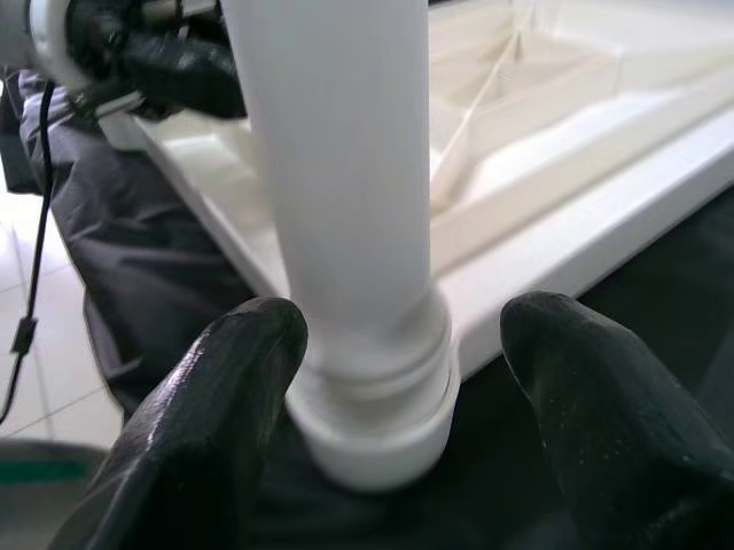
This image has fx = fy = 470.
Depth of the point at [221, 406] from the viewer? ~2.4 in.
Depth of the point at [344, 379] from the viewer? ~5.0 in.
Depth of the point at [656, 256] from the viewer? ~8.1 in.
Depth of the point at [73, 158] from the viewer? ~13.1 in.
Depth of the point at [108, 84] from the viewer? ~7.5 in.
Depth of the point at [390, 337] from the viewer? ~5.0 in.
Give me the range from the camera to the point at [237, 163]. ~10.8 in.
